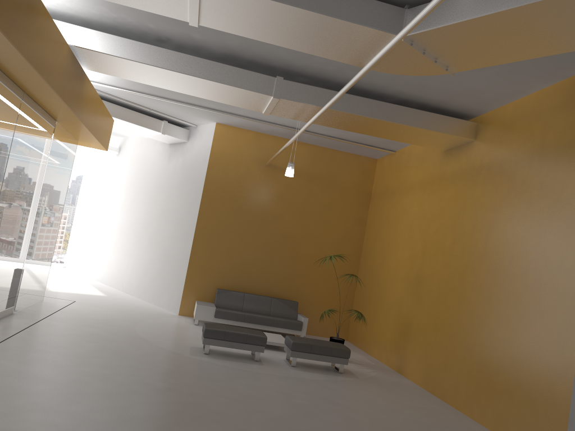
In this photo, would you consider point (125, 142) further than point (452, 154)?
Yes

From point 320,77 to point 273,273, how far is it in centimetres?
540

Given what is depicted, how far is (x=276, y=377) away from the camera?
7093mm

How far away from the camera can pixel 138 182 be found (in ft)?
46.4

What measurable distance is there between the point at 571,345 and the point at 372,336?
5.52m

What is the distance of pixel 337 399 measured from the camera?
21.4 feet

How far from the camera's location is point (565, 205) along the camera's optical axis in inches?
228

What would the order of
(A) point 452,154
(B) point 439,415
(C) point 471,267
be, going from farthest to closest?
(A) point 452,154, (C) point 471,267, (B) point 439,415

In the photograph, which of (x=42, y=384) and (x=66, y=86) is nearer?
(x=42, y=384)

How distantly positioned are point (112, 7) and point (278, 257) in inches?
265

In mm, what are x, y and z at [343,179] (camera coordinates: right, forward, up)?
(1377, 12149, 870)

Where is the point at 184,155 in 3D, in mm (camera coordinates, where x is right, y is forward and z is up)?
(-2572, 12430, 1493)

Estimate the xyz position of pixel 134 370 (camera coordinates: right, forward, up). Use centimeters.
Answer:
(-188, 613, -191)

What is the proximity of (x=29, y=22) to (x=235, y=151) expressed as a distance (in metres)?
6.61

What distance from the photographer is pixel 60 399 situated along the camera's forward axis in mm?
4701

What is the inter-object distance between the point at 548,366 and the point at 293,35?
4.66 meters

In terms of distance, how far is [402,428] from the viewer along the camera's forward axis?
5.75 m

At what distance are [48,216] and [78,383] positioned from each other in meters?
4.72

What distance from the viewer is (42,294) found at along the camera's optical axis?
9.80m

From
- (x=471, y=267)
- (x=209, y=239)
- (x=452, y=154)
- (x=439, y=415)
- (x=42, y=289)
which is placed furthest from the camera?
(x=209, y=239)

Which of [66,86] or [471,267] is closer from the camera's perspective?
[66,86]

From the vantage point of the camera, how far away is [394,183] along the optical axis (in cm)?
1098

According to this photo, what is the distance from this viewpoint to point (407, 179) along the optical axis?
10317 mm
